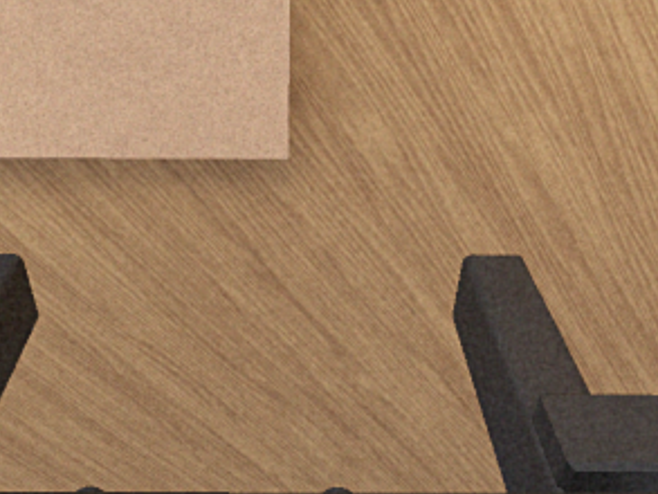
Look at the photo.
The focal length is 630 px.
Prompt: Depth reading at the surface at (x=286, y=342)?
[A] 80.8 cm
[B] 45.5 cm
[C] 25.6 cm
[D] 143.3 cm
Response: B

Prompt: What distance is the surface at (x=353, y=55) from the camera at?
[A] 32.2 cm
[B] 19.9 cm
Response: A

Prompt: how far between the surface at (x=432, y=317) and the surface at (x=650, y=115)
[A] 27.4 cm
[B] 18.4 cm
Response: B

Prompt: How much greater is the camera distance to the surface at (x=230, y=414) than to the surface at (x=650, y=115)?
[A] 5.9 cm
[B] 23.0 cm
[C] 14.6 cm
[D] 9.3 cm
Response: C

